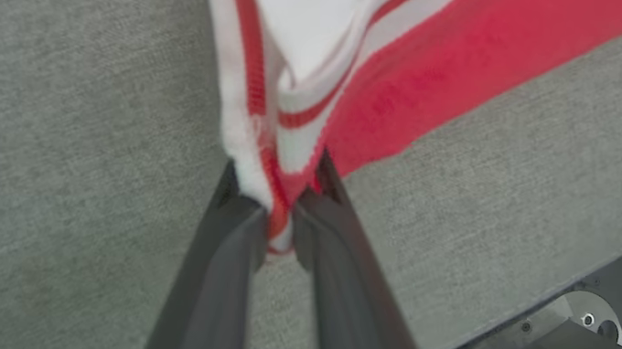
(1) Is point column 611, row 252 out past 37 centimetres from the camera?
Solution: No
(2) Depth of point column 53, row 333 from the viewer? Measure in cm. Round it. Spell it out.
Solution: Twelve centimetres
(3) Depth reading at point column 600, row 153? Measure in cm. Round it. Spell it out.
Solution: Seventeen centimetres
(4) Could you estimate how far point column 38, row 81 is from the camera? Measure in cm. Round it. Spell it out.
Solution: Eleven centimetres
